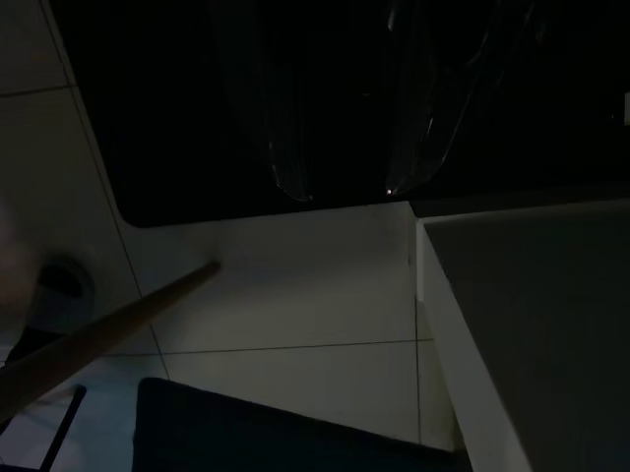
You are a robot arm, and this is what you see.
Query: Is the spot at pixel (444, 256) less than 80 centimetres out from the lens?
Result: yes
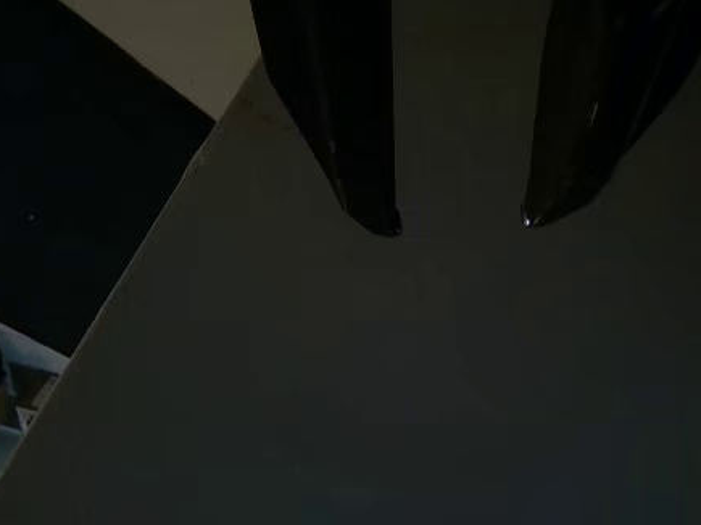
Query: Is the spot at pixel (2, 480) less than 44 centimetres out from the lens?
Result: yes
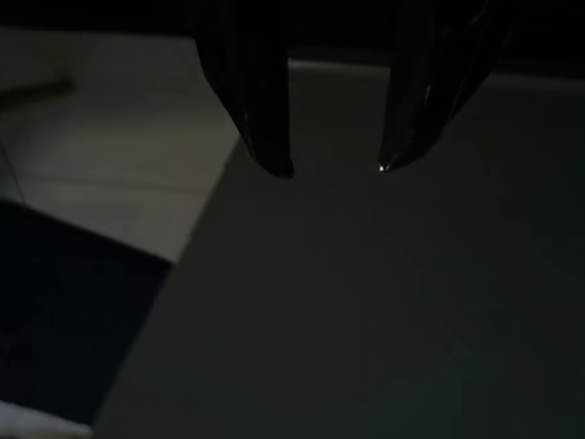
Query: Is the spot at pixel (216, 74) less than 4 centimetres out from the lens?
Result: no
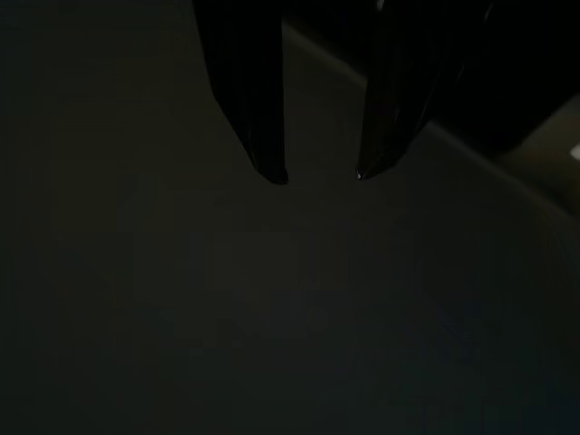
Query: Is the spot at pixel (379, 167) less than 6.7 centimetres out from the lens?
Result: no
